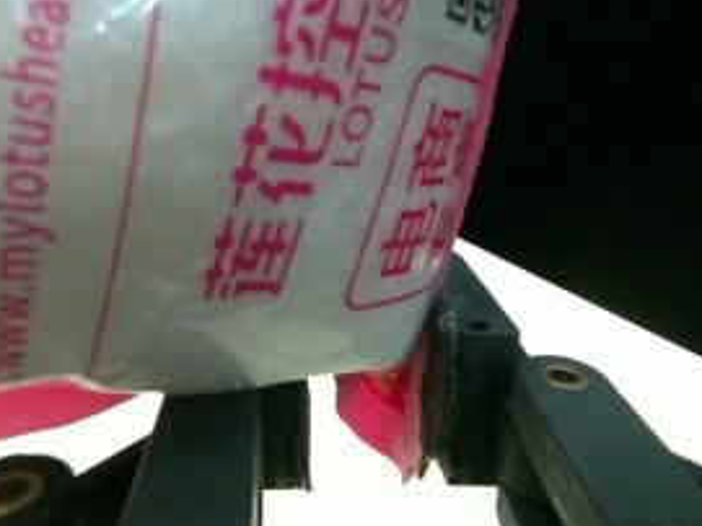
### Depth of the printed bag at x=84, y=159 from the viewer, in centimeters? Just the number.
4.6

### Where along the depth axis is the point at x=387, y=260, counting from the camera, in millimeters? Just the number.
66

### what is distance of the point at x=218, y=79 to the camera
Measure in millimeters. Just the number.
47

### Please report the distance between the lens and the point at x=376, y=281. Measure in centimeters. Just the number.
6.7

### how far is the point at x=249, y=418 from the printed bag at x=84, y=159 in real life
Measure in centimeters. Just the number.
3.4

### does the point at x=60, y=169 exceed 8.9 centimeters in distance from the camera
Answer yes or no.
no

